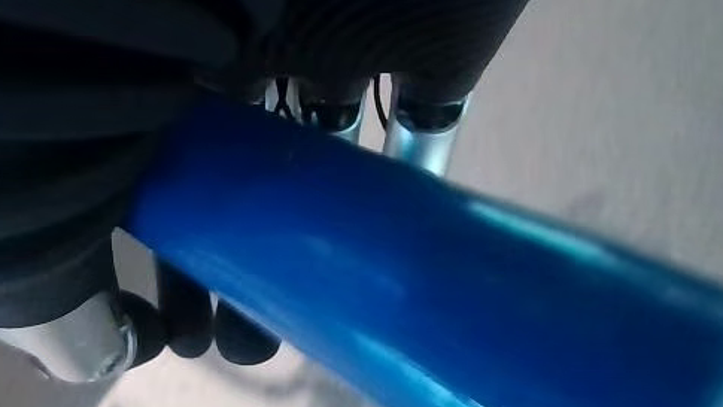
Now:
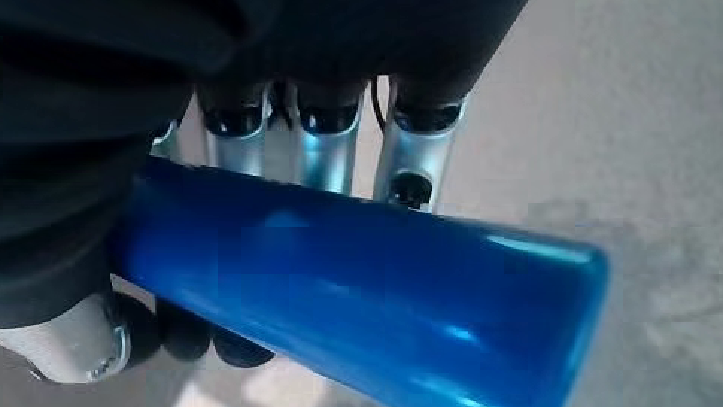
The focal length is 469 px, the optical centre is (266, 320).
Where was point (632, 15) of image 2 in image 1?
[679, 15]
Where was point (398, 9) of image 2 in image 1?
on the gripper
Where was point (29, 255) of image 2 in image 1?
on the gripper
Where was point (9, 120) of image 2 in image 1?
on the gripper
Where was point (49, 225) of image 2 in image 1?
on the gripper
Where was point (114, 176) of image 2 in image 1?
on the gripper
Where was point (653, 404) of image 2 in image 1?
out of view
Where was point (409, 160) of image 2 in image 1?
on the gripper
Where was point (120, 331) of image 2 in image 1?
on the gripper
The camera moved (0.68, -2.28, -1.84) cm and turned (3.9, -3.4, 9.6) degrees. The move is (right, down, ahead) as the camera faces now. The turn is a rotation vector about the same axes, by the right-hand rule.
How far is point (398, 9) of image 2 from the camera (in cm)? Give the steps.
Same point in image 1: it moves with the camera, so can't triangulate
Depth by eye ≈ 6.4 cm
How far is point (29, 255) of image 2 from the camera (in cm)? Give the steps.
Same point in image 1: it moves with the camera, so can't triangulate
Depth by eye ≈ 6.4 cm
